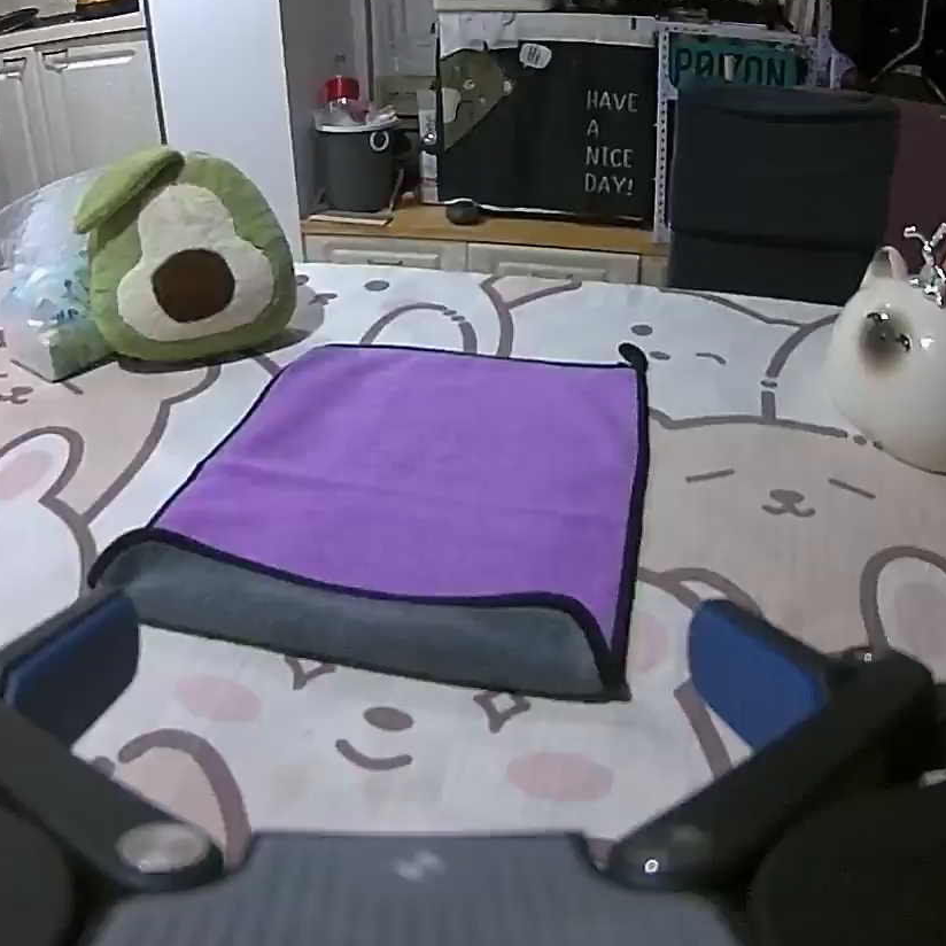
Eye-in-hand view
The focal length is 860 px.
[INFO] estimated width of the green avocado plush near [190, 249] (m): 0.175
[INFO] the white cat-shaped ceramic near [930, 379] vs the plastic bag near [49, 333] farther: plastic bag
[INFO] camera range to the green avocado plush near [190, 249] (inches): 27.5
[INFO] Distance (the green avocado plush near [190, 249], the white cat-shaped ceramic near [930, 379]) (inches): 23.2
